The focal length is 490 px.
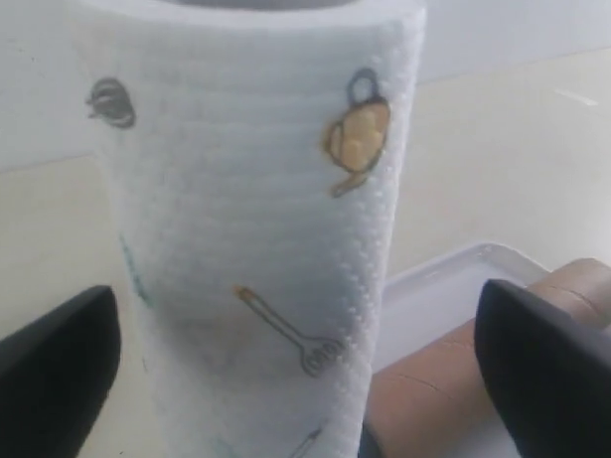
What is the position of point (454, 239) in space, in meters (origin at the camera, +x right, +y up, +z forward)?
(0.141, -0.010, 0.466)

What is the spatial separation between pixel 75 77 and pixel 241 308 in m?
0.477

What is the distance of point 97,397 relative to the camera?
0.329 ft

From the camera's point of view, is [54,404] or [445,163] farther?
[445,163]

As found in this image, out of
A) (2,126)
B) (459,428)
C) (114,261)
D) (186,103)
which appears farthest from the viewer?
(2,126)

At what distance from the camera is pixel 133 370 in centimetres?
32.3

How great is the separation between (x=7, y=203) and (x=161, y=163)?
0.465 m

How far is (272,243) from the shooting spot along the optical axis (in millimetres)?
100

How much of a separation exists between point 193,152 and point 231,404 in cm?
6.8

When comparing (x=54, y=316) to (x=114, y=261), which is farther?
(x=114, y=261)

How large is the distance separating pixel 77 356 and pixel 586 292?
0.313m

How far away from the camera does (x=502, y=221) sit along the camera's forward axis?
0.497 m

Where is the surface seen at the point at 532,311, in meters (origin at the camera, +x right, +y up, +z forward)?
(0.047, -0.017, 0.103)

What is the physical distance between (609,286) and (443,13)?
595 mm

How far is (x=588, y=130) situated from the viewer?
71.8 cm

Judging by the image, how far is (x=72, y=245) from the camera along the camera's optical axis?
42.6 cm

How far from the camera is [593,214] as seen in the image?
519 mm

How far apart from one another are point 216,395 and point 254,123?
72 millimetres

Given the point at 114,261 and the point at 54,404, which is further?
the point at 114,261

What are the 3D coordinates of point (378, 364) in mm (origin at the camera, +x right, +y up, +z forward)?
(49, -91, 337)

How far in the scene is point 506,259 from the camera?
1.454ft

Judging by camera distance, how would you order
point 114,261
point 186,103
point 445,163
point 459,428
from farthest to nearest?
1. point 445,163
2. point 114,261
3. point 459,428
4. point 186,103

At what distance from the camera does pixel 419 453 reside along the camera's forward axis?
9.51 inches
